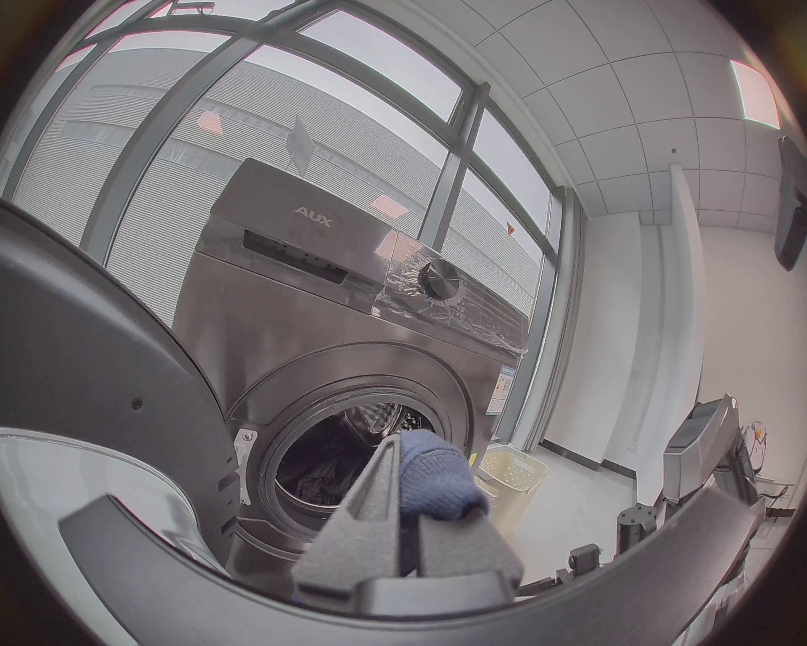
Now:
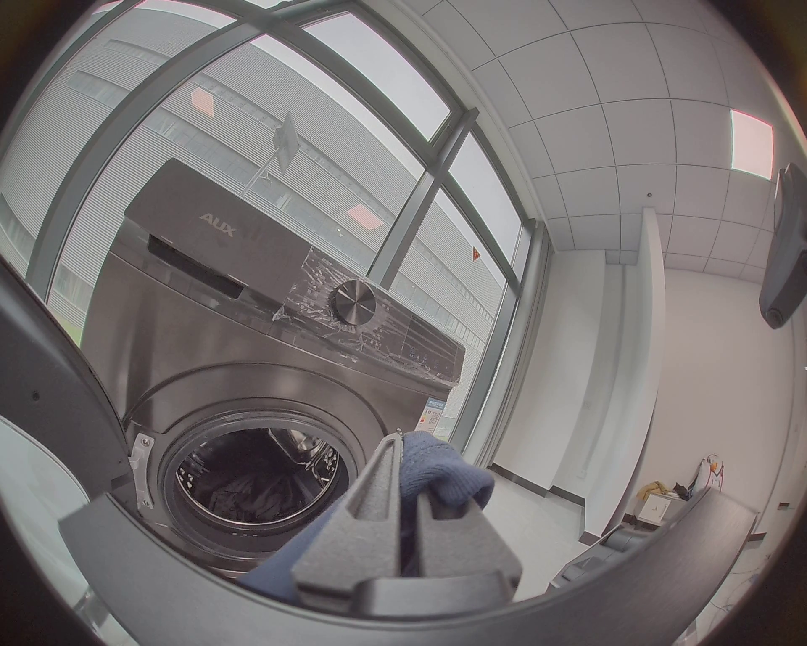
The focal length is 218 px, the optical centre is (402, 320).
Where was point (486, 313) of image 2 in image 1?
[525, 292]
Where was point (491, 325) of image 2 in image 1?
[532, 300]
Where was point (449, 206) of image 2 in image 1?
[476, 185]
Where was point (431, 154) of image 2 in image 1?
[452, 135]
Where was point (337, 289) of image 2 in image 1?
[426, 267]
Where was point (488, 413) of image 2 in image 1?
[536, 389]
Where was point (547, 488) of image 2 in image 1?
[599, 462]
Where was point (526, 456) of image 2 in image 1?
[576, 430]
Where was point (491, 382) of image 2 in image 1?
[538, 357]
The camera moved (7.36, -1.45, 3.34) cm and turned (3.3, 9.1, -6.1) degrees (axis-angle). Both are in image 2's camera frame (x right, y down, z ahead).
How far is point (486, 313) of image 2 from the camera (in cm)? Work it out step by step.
In image 1: (525, 292)
Lens distortion: too large to triangulate
Estimated depth: about 205.1 cm
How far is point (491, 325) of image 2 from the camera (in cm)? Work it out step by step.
In image 1: (532, 300)
Lens distortion: too large to triangulate
Estimated depth: about 215.8 cm
